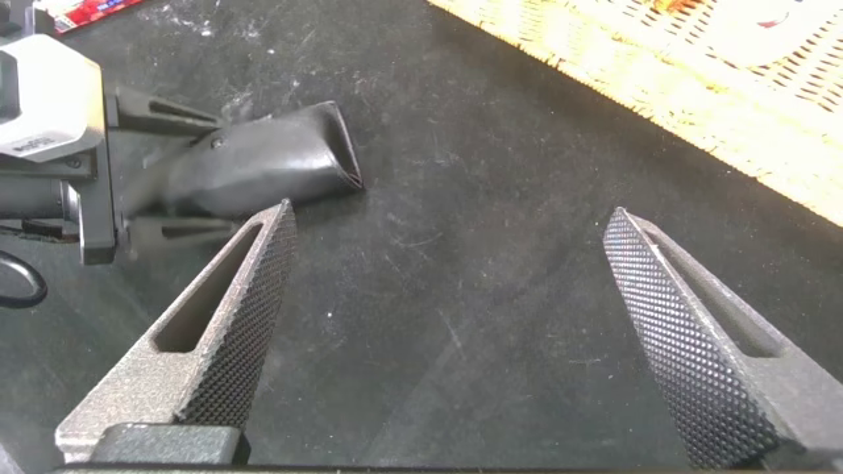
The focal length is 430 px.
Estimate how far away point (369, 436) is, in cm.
27.1
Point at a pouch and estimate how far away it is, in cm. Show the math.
Pixel: (264, 150)
Endpoints: (130, 195), (351, 144)
Span in the image = √((351 - 130)² + (195 - 144)²) = 227 px
True span ≈ 16.0 cm
Distance = focal length · true span / span in the image = 430 · 16.0 / 227 = 30.3 cm
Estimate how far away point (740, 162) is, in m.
0.249
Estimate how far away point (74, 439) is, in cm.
6.9
